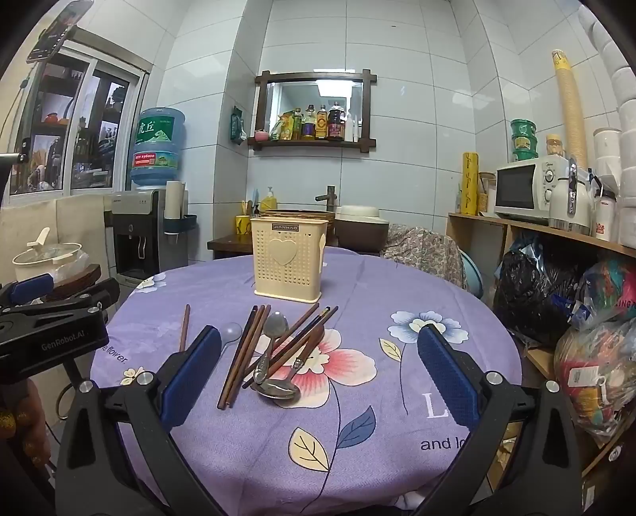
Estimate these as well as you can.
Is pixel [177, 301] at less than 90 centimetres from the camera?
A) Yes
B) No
A)
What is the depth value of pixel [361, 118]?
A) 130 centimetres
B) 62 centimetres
A)
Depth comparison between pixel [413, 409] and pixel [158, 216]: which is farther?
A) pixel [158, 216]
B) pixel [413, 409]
A)
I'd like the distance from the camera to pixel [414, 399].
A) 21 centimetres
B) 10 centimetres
A)
